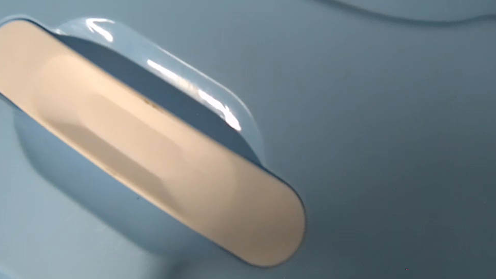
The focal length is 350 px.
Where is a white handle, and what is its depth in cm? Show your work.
Location: (211, 188)
Edges: (120, 180), (165, 110)
Size in pixels = sqrt((165 - 120)**2 + (180 - 110)**2) = 83 px
Physical size ~ 2.5 cm
Distance = focal length * physical size / size in pixels = 350 * 2.5 / 83 = 10.5 cm
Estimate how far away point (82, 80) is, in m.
0.105
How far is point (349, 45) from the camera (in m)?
0.094
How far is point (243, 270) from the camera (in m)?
0.101
